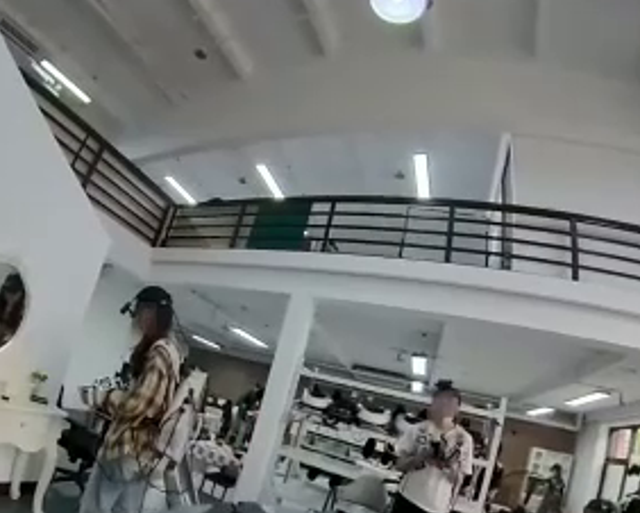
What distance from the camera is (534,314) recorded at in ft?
9.716

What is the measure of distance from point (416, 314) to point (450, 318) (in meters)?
0.330

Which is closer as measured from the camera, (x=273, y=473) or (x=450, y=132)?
(x=273, y=473)

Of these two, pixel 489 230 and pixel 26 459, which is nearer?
pixel 26 459

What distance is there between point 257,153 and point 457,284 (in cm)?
469.6

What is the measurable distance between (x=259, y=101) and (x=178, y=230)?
2.527m

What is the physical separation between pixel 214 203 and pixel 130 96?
3815mm

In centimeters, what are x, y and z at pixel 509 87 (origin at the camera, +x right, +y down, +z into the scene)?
(246.8, -222.9, 431.9)

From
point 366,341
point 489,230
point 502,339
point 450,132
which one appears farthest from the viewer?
point 366,341

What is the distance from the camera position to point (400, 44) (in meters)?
4.940

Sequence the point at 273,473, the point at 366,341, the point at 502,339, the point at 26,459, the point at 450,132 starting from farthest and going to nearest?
1. the point at 366,341
2. the point at 450,132
3. the point at 502,339
4. the point at 273,473
5. the point at 26,459

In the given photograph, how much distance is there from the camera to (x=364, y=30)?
16.034 feet

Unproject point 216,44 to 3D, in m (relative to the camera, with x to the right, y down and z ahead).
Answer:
(-1.507, -3.552, 5.278)

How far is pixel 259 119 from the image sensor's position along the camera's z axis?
5.483 metres

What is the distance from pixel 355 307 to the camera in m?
3.656

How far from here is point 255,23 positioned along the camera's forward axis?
507.2 cm

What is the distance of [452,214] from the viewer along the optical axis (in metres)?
3.777

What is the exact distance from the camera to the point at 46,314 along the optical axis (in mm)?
1788

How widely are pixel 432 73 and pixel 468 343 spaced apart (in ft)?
11.710

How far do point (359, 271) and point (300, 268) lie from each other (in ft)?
2.156

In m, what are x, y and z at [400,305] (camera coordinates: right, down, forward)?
(0.783, 0.451, 3.345)

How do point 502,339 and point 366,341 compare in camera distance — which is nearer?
point 502,339

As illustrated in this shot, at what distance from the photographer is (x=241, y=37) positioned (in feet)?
17.409
